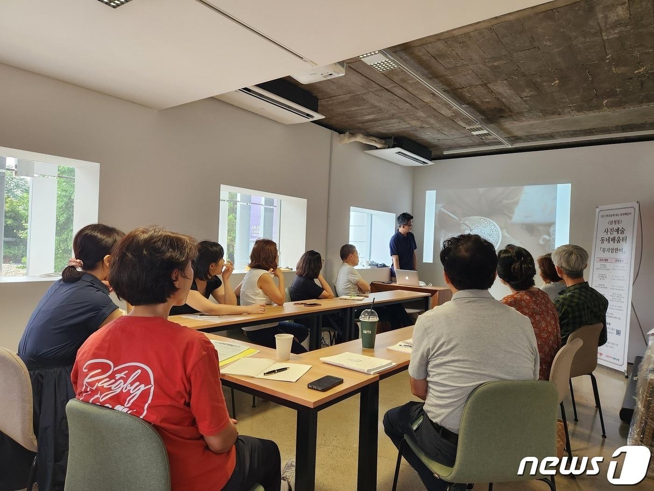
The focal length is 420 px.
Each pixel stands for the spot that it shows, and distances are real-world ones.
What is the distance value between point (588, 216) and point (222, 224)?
498 centimetres

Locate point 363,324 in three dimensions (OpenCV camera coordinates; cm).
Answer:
(19, 42, 223)

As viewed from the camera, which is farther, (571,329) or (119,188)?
(119,188)

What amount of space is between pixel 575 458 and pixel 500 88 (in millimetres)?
3366

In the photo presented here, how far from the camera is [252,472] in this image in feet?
4.39

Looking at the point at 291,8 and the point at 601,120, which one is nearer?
the point at 291,8

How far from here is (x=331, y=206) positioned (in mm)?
5930

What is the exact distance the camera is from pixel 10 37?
8.29 ft

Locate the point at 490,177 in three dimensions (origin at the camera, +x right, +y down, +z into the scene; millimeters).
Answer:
(2629, -1094, 6758)

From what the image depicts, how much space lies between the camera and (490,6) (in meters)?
2.13

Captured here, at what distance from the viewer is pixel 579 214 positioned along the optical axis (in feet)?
19.4

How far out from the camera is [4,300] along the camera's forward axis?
3.08 m

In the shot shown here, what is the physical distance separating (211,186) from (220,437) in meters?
3.59

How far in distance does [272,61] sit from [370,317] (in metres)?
1.83

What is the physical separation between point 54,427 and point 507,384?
171 centimetres

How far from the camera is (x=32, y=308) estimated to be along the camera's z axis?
323 centimetres

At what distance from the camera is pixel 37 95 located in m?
3.12

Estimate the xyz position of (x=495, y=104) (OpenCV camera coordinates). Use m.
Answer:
(1.90, -1.59, 4.73)

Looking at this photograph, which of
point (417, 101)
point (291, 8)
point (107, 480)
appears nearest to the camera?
point (107, 480)

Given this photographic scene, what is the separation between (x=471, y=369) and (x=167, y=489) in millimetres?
995

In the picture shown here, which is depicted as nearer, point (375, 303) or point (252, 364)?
point (252, 364)

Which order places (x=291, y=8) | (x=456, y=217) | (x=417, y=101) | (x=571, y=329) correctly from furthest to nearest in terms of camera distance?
1. (x=456, y=217)
2. (x=417, y=101)
3. (x=571, y=329)
4. (x=291, y=8)

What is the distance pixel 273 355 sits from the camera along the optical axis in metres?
2.07
